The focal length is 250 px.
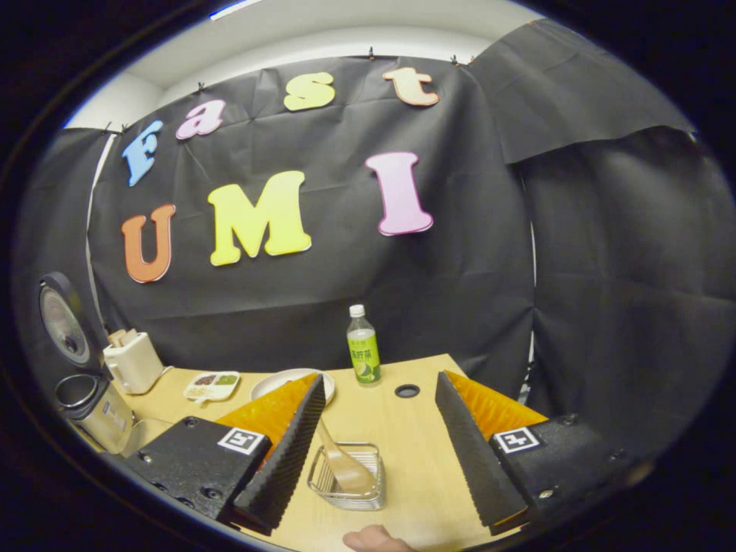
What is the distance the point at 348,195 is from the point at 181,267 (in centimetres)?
64.9

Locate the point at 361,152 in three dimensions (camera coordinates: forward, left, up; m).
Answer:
(0.737, 0.025, 0.472)

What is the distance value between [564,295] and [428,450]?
666 mm

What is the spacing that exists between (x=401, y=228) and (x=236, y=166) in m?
0.63

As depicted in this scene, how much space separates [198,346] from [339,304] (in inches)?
21.90

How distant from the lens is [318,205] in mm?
741

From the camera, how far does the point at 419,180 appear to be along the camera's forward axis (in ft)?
2.44

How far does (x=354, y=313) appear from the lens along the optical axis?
52.7 cm

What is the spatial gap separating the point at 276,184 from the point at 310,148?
7.31 inches

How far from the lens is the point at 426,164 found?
28.95 inches

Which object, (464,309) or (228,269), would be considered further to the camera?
(464,309)

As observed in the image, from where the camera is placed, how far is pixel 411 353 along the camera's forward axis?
805 millimetres

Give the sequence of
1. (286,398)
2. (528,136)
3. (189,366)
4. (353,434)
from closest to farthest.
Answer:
(286,398), (353,434), (528,136), (189,366)

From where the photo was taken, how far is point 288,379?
567mm

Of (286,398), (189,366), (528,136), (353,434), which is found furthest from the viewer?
(189,366)

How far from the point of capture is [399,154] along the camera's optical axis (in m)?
0.74

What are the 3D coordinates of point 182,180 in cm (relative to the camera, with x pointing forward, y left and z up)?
(66.9, 70.4, 41.2)

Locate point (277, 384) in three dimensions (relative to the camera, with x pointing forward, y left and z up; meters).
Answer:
(0.542, 0.233, -0.309)

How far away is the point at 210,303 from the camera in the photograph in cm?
71.0

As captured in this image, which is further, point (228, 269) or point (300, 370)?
point (228, 269)

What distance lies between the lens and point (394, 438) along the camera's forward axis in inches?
13.34

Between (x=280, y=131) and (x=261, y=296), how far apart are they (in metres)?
0.66
